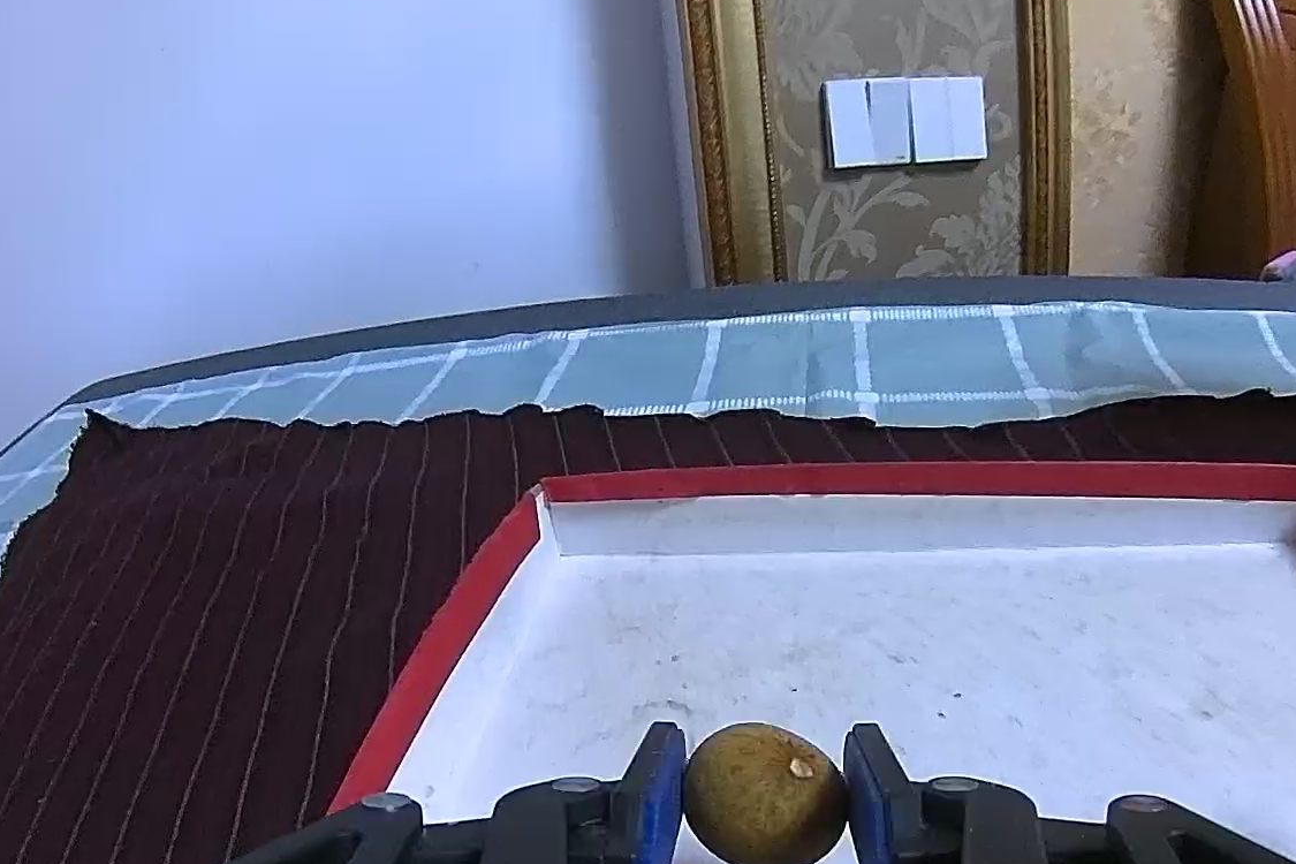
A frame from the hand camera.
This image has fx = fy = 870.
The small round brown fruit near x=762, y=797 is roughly 1.1 in across.
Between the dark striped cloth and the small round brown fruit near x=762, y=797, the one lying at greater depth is the dark striped cloth.
